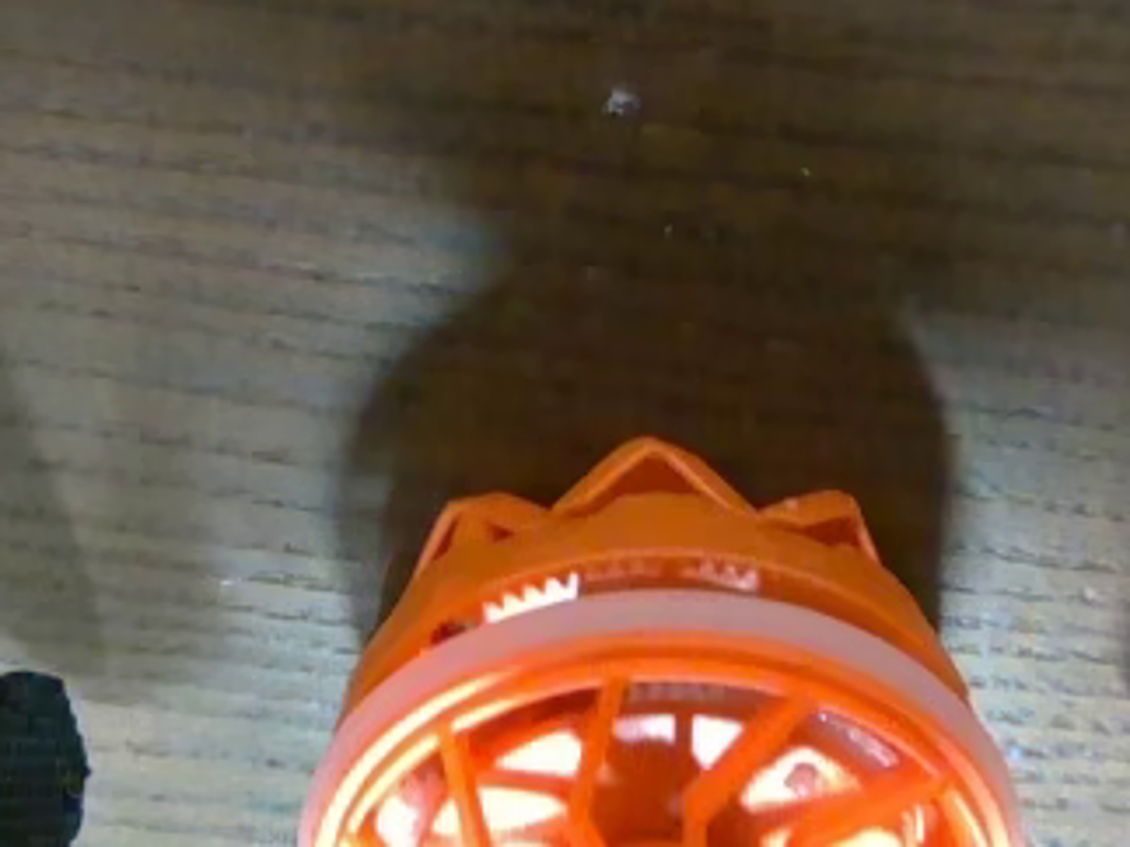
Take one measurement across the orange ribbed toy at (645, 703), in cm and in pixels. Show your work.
Actual size ≈ 4.3 cm
Opposite edges: (348, 703), (967, 703)
Apparent size = 967 - 348 = 619 px
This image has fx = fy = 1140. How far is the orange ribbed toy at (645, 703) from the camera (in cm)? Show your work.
Depth = focal length · actual size / apparent size = 1140 · 4.3 / 619 = 7.9 cm
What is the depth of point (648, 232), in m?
0.084
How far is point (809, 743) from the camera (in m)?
0.076
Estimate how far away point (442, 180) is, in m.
0.082
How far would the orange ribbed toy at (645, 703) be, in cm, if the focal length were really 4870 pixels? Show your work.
Depth = focal length · actual size / apparent size = 4870 · 4.3 / 619 = 33.8 cm
